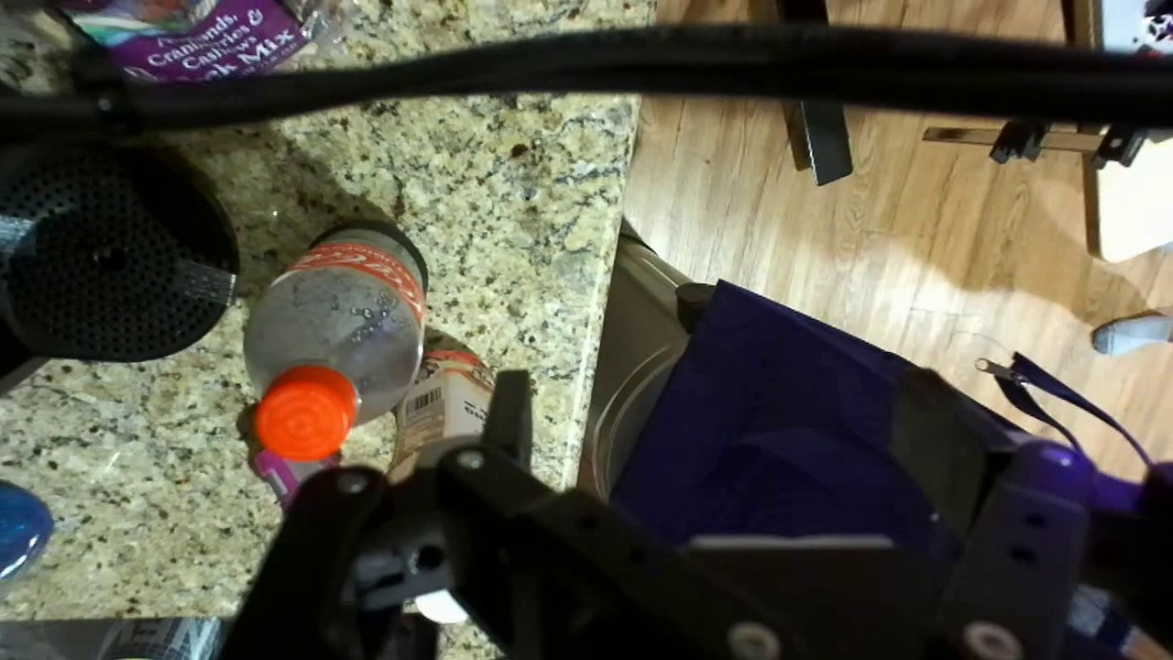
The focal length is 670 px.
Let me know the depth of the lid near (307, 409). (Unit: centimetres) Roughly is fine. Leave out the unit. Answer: 22
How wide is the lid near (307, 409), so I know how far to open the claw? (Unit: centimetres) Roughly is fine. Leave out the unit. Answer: 3
